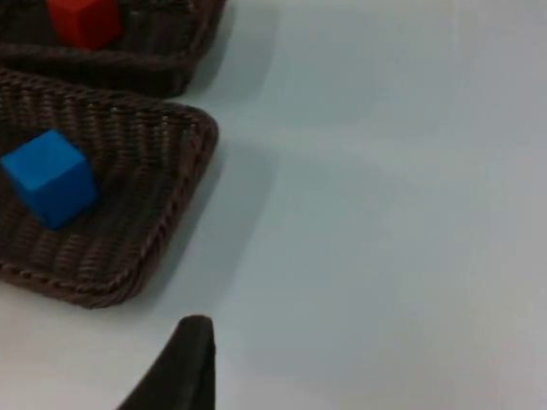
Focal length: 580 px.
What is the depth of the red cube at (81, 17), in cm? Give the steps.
Real span ≈ 7.2 cm
Edge pixels: (55, 30), (115, 1)
Span in the image = √((115 − 55)² + (30 − 1)²) = 67 px
Distance from the camera = focal length × real span ÷ span in the image = 580 × 7.2 ÷ 67 = 62.3 cm
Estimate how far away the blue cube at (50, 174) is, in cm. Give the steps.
Real span ≈ 7.0 cm
Edge pixels: (28, 141), (77, 214)
Span in the image = √((77 − 28)² + (214 − 141)²) = 88 px
Distance from the camera = focal length × real span ÷ span in the image = 580 × 7.0 ÷ 88 = 46.1 cm
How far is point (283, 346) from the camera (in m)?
0.417
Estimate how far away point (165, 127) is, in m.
0.498
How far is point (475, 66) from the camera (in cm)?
60.1
